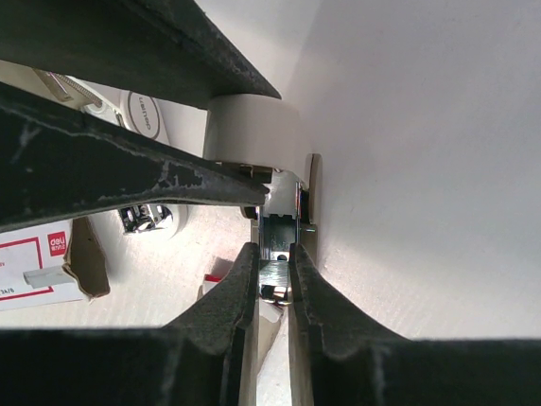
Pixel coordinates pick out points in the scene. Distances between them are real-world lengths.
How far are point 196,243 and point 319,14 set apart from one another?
106 mm

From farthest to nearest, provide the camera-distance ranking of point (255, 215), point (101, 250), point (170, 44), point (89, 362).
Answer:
point (101, 250), point (255, 215), point (170, 44), point (89, 362)

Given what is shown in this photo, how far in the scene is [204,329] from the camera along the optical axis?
0.074 metres

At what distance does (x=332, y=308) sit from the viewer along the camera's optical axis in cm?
8.7

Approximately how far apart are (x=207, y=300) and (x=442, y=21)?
0.396 ft

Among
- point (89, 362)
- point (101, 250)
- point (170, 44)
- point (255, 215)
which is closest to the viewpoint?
point (89, 362)

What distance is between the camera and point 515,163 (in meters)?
0.144

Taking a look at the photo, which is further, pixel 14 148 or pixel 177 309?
pixel 177 309

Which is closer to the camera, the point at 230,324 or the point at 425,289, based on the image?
the point at 230,324

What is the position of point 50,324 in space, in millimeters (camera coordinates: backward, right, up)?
(-214, -115, -63)

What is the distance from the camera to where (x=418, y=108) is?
5.78 inches

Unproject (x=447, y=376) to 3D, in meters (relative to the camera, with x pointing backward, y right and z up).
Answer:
(-0.031, 0.014, -0.014)

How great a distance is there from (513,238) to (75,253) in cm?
18.0

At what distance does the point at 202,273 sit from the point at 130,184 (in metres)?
0.129

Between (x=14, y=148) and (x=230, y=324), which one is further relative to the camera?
(x=230, y=324)

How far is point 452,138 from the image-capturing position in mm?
147

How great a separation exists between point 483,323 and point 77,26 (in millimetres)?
171

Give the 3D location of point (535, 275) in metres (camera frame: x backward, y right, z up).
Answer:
(-0.153, 0.102, -0.028)

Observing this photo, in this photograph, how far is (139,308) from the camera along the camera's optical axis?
198 mm

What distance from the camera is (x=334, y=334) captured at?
71 millimetres

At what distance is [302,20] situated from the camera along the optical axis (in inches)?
5.81

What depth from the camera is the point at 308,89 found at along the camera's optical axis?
0.504 ft

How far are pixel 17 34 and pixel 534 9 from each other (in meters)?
0.148
